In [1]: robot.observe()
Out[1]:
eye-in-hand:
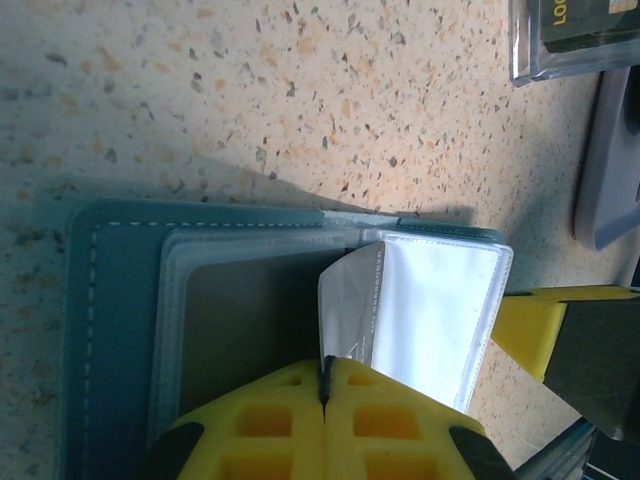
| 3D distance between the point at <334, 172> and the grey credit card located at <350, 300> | 3.8 cm |
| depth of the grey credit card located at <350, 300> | 11.7 cm |
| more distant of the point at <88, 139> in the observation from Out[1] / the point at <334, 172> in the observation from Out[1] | the point at <334, 172> in the observation from Out[1] |
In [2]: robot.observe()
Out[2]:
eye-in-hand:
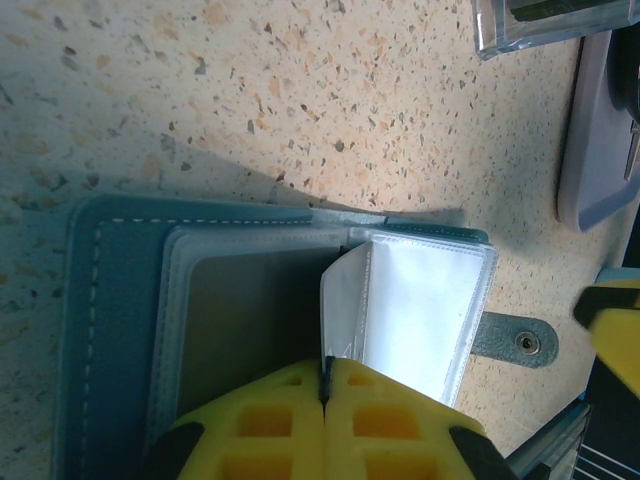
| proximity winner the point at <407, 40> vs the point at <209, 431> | the point at <209, 431> |
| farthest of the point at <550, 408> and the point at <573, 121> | the point at <550, 408> |
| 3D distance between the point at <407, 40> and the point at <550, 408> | 41.1 cm |
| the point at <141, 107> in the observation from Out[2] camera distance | 7.6 cm |
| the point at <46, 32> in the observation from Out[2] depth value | 6.4 cm |
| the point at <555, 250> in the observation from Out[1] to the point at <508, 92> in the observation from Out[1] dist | 14.0 cm |
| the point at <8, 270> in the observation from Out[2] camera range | 6.7 cm |
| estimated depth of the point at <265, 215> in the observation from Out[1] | 9.3 cm |
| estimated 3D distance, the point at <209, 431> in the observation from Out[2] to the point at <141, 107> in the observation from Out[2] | 6.1 cm |
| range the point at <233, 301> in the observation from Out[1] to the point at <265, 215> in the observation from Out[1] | 2.2 cm |
